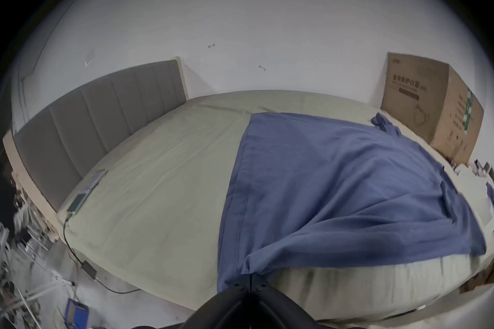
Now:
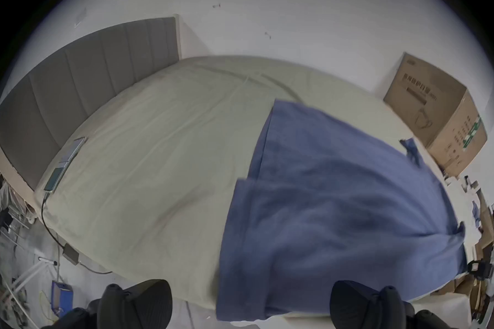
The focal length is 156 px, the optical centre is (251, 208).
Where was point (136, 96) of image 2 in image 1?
[150, 135]
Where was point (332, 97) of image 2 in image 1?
[325, 115]
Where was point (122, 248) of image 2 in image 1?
[133, 254]
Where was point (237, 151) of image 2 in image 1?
[233, 172]
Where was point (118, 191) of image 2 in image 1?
[134, 211]
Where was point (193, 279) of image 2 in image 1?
[189, 277]
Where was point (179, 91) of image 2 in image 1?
[186, 129]
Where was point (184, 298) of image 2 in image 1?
[180, 295]
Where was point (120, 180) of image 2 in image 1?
[136, 202]
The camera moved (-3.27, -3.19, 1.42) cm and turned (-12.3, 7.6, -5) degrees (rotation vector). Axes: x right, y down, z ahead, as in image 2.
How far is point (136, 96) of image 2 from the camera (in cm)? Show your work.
Match in image 1: (150, 135)
Lens distortion: too large to triangulate
Depth ~ 31.8 cm
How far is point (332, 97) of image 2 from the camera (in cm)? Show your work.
Match in image 1: (325, 115)
Lens distortion: too large to triangulate
Depth ~ 38.4 cm
